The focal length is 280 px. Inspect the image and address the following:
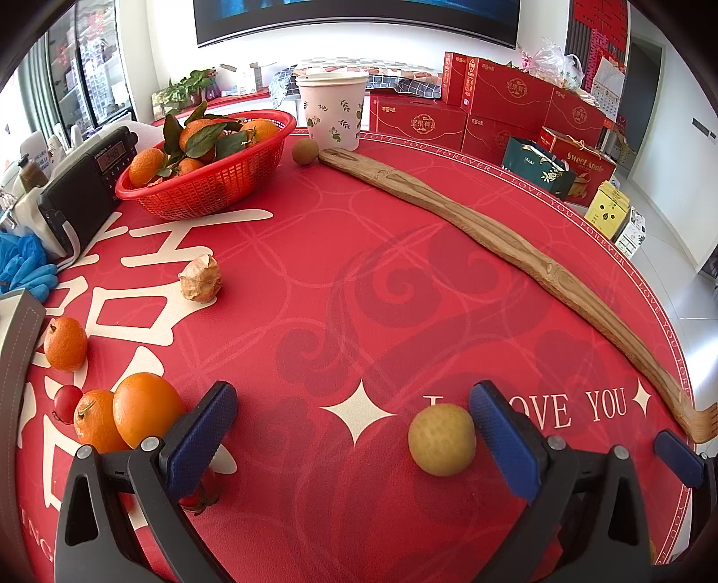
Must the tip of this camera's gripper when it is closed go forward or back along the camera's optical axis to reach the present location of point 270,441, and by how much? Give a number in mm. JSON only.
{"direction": "back", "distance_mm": 30}

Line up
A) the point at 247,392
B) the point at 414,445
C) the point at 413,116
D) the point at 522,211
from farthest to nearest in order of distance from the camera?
the point at 413,116 > the point at 522,211 > the point at 247,392 > the point at 414,445

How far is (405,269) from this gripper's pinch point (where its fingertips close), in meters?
0.07

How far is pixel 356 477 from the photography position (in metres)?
0.09

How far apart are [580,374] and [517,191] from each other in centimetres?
19.2

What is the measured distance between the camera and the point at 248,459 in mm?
96

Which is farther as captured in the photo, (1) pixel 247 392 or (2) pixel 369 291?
(2) pixel 369 291

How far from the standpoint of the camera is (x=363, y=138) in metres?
0.28

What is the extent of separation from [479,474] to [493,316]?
83 millimetres

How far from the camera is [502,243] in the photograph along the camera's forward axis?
0.16 meters

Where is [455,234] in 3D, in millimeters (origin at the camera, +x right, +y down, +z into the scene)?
(71, -50, 175)

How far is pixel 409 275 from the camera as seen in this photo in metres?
0.15

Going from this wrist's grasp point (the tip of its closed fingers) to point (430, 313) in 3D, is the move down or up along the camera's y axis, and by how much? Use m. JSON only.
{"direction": "up", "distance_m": 0.031}

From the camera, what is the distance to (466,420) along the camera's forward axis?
3.47 inches

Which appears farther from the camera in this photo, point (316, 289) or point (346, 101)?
point (346, 101)

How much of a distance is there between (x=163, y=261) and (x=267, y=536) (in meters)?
0.18

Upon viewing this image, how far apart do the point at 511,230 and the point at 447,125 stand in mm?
1134

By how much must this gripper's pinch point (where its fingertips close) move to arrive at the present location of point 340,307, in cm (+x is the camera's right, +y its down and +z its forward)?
(-0.6, -3.4, 0.9)

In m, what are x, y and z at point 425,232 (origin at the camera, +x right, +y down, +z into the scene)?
(0.049, -0.049, 0.175)

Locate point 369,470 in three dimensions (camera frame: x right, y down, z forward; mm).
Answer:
(7, 64, 95)

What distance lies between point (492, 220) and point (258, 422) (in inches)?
7.54

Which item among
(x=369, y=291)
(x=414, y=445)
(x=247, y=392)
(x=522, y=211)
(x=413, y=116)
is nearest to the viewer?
(x=414, y=445)

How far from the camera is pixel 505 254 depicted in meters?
0.16

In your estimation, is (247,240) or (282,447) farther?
(247,240)

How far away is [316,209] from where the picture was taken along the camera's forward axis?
190 millimetres

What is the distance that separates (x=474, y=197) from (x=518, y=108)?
1159mm

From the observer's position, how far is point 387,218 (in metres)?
0.18
